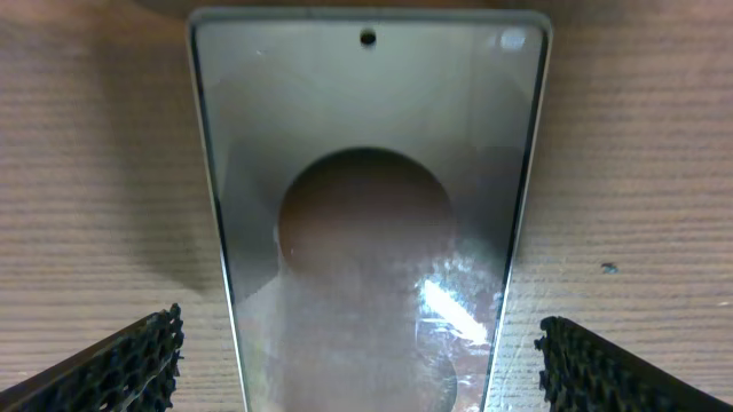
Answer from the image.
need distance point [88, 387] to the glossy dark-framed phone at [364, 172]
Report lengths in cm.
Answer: 7.1 cm
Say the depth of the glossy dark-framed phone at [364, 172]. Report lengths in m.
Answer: 0.097 m
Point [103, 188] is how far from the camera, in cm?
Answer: 10.0 cm
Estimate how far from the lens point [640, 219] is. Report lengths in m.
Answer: 0.107 m
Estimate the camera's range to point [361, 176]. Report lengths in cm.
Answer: 9.8 cm
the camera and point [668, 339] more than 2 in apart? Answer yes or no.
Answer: yes
